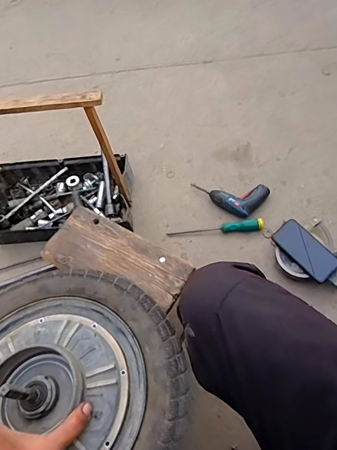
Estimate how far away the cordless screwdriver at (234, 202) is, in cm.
96.4
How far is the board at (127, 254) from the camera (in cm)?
61.5
